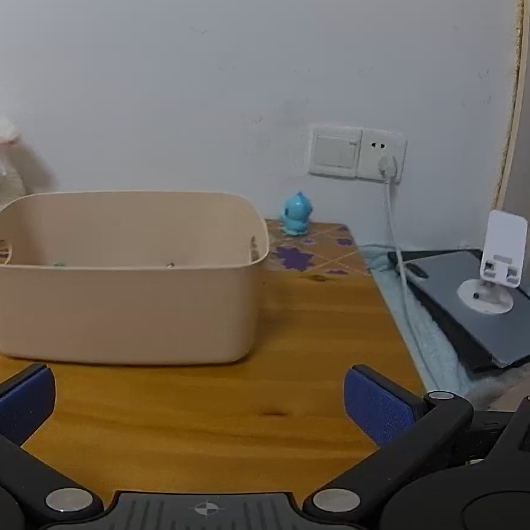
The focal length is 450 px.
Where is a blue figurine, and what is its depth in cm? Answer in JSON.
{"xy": [297, 214], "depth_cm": 73.3}
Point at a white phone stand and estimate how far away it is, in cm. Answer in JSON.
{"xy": [503, 251], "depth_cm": 57.5}
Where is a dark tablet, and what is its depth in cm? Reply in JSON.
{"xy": [507, 335], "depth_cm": 56.0}
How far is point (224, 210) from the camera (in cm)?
56.5
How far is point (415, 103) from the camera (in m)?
0.710
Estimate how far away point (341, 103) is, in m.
0.720
